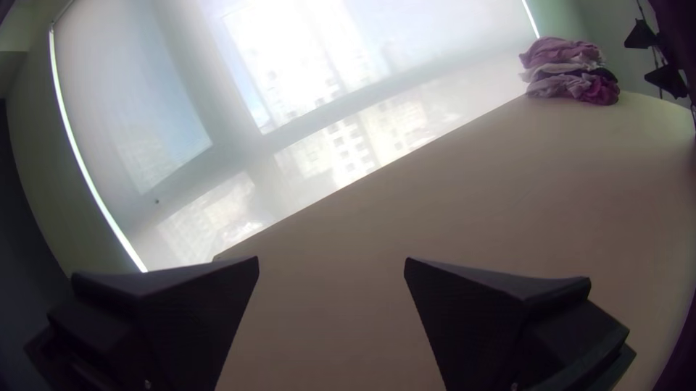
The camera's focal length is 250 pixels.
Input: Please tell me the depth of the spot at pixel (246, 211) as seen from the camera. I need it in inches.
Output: 26.9 inches
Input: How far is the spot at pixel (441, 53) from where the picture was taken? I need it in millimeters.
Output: 648 millimeters
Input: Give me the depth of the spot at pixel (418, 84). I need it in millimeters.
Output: 668 millimeters
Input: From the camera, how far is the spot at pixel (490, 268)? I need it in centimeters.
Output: 19.5 centimeters
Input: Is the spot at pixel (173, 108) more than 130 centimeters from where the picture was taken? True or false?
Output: false
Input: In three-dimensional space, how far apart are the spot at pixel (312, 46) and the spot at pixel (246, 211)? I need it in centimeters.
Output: 49.6 centimeters
